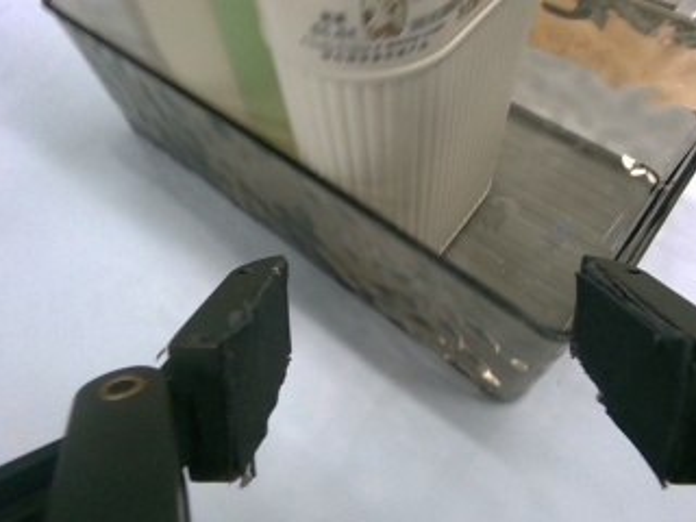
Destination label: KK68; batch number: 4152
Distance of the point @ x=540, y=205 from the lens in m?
about 0.227 meters

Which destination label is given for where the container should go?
The destination label is KK68.

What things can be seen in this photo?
A clear grey tray holding a ribbed off-white container and something with a green stripe, on a pale surface, with two black gripper fingers in front.

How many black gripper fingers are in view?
There are two black gripper fingers in view.

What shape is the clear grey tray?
It looks rectangular, with low sides and slightly rounded corners.

